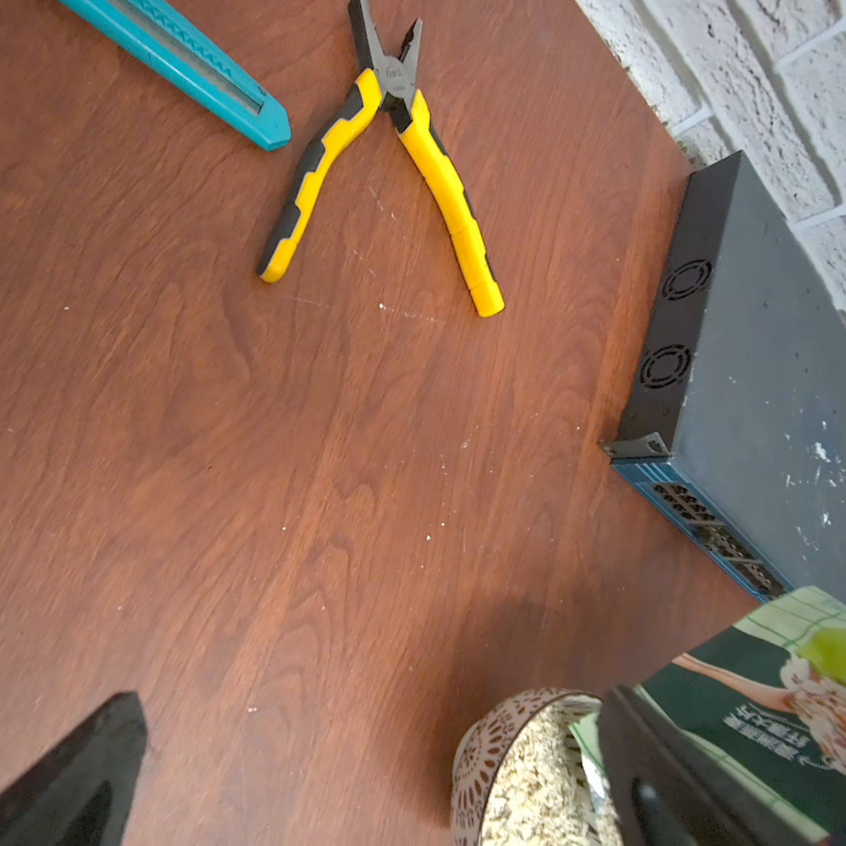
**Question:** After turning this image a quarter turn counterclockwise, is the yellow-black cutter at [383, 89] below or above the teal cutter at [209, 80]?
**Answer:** Above.

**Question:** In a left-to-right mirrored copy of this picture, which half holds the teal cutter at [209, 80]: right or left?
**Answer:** Right.

